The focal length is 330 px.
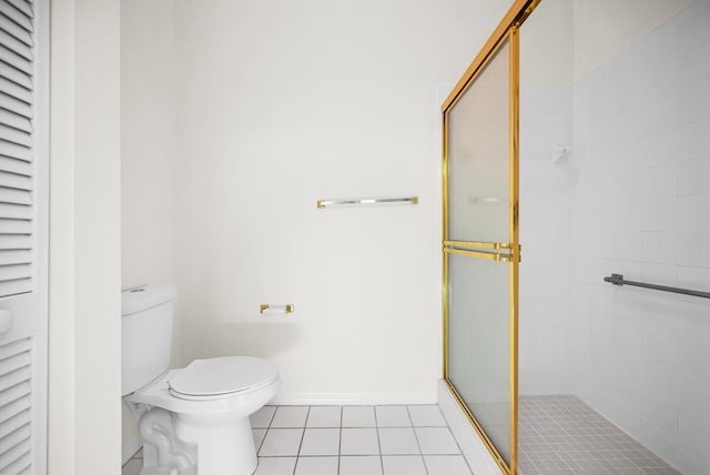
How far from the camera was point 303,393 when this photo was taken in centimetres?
191

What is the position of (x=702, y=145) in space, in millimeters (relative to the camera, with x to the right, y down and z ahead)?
(1306, -344, 1255)

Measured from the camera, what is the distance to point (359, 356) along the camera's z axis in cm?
192

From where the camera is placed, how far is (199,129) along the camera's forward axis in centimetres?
192

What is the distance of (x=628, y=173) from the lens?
157 centimetres

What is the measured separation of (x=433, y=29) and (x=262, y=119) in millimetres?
1094

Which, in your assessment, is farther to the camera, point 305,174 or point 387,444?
point 305,174

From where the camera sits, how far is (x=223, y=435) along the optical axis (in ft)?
4.25

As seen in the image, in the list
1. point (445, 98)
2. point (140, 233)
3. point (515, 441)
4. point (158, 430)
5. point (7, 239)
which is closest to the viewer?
point (7, 239)

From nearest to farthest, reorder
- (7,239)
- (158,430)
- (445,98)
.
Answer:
(7,239), (158,430), (445,98)

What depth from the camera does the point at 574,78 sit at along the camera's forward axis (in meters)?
1.91

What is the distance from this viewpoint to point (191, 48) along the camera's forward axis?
6.28ft

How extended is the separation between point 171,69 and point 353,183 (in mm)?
1198

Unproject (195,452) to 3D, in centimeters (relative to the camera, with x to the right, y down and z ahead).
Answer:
(-64, 86, 134)

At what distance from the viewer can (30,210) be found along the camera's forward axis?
0.86 m

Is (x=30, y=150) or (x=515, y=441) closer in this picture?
(x=30, y=150)

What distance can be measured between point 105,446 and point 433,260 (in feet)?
5.16

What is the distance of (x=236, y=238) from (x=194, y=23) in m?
1.24

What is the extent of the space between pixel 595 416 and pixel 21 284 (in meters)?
2.37

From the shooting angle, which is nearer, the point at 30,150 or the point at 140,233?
the point at 30,150

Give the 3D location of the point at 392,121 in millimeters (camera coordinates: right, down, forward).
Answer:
(212, -660, 1903)

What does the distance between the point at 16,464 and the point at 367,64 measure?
208 cm

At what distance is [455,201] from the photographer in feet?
5.63
